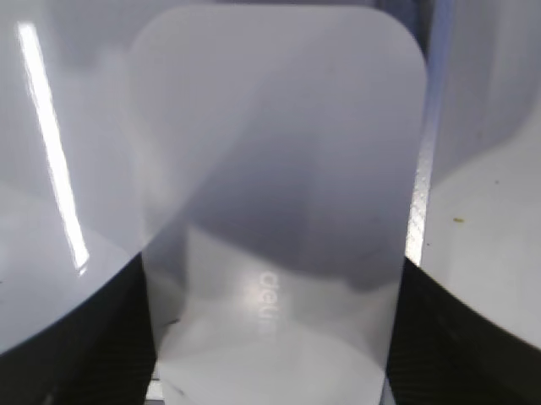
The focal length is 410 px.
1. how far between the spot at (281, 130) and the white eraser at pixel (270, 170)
0.009 metres
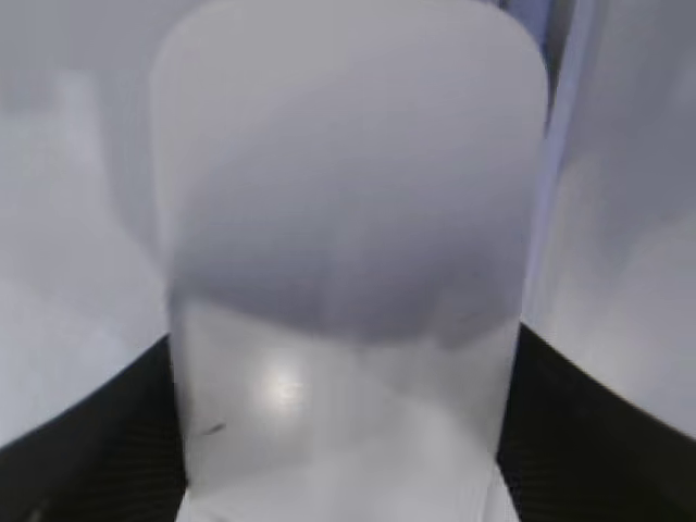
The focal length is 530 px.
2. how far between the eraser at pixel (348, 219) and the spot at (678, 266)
0.105 metres
